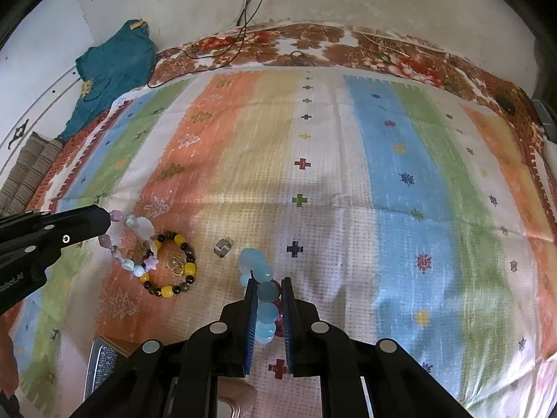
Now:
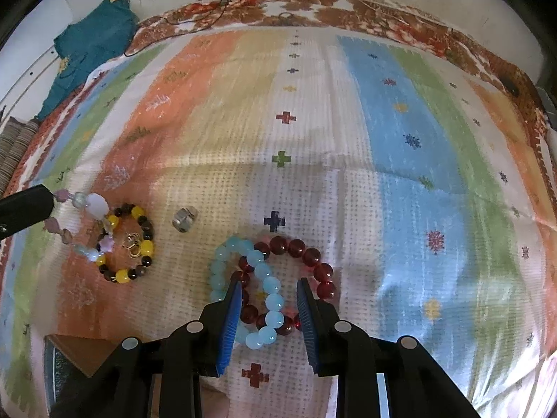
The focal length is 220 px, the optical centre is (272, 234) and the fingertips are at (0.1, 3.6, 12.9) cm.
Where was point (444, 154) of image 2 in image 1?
[436, 187]
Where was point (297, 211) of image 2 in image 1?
[313, 241]
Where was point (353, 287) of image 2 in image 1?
[355, 300]
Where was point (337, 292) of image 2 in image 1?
[343, 303]
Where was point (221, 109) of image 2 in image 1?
[248, 153]
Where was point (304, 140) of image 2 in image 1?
[318, 184]
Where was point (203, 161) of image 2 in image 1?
[236, 200]
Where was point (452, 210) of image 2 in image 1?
[440, 236]
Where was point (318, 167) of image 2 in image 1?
[329, 207]
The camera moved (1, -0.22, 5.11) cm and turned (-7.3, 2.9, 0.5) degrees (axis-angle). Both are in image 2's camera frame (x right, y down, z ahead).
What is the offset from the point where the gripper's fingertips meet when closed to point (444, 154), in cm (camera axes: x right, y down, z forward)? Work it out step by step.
In image 1: (436, 187)
Lens distortion: too large to triangulate
Estimated depth ≈ 18.5 cm
Right of the camera ≈ 20.1 cm
Down from the camera ≈ -9.3 cm
From the fingertips = (right, down, depth) - fingertips = (20.1, -9.3, 18.5) - (0.1, 3.6, 12.9) = (20.0, -12.9, 5.6) cm
Between the fingers? no
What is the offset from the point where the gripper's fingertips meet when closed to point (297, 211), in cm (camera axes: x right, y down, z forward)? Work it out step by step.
In image 1: (313, 241)
Lens distortion: small
Without the rotation = (313, 241) rotated by (7.3, -2.9, -0.5) degrees = (302, 213)
Disparity in x = 302 - 297 = 5 px, too small to triangulate
Estimated depth ≈ 16.8 cm
Right of the camera = (x - centre x) · depth / focal length = (297 - 272) · 16.8 / 220 = 1.9 cm
Down from the camera = (y - centre y) · depth / focal length = (211 - 234) · 16.8 / 220 = -1.8 cm
From the fingertips = (right, down, depth) - fingertips = (1.9, -1.8, 16.8) - (0.1, 3.6, 12.9) = (1.8, -5.4, 3.9) cm
Between the fingers? no
